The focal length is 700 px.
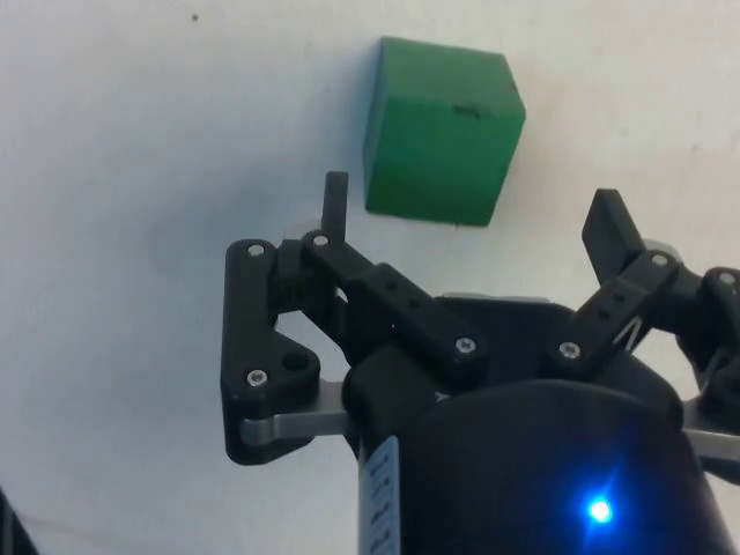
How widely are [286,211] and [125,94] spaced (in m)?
0.085

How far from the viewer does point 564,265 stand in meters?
0.355

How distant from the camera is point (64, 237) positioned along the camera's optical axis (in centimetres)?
34.1

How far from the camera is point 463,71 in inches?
10.41

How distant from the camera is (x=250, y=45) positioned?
0.281 m

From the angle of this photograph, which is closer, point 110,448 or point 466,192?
point 466,192

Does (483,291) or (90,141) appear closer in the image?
(90,141)

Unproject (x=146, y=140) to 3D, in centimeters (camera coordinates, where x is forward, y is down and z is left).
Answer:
(30.8, -6.5, 9.8)

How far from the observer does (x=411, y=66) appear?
0.260 metres

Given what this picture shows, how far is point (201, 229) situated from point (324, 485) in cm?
22.0

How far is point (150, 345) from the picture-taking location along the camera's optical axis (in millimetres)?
389

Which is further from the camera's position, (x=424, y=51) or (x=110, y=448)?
(x=110, y=448)

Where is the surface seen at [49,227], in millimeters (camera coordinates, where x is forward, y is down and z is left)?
(337, -30, 154)

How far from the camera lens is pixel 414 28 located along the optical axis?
27.7 centimetres

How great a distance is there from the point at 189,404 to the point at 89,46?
21.7 centimetres

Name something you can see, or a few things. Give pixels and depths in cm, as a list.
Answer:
- green block [439, 128]: 24.8 cm

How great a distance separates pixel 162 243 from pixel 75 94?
0.080 meters

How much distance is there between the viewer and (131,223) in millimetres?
336
